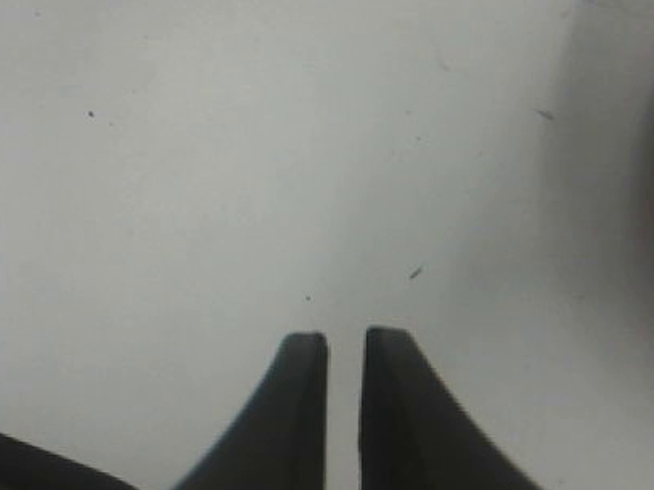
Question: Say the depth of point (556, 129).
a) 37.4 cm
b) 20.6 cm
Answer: b)

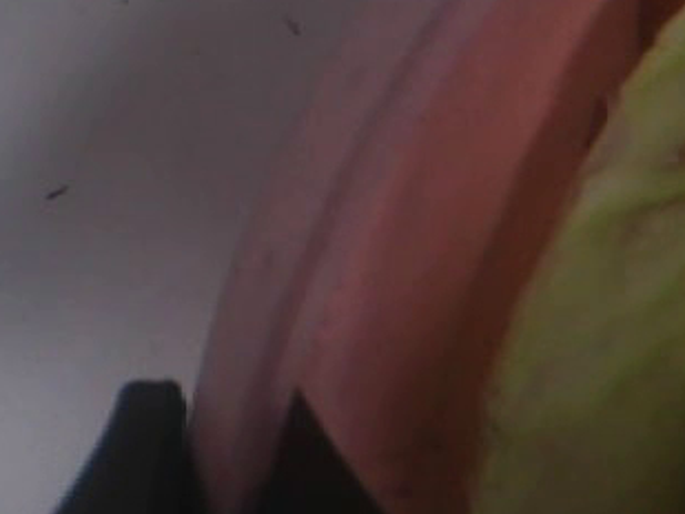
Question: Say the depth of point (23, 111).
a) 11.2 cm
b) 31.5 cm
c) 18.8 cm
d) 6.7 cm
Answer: c)

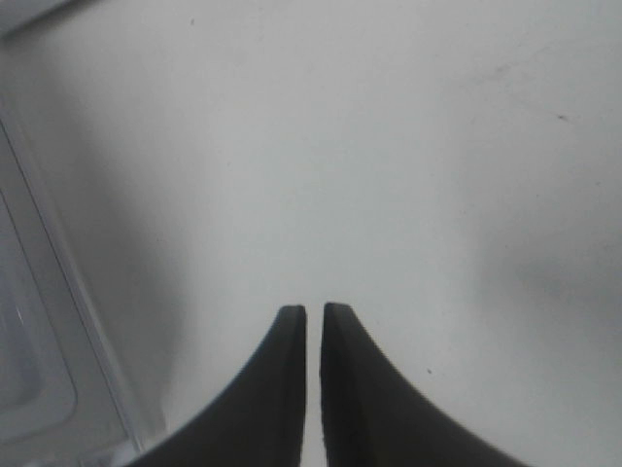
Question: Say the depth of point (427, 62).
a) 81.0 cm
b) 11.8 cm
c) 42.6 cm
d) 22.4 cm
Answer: d)

